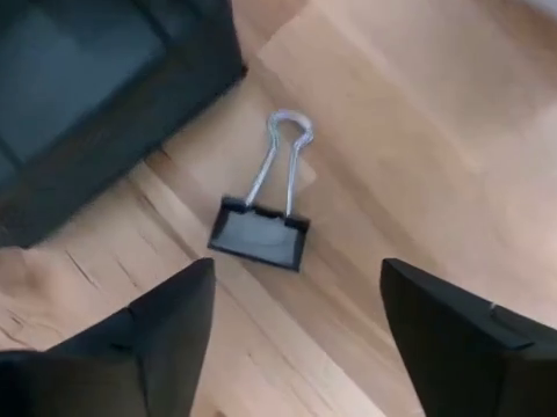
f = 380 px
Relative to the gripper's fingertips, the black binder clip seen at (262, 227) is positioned 0.5 inches to the left, 0.0 inches up and 1.3 inches forward.
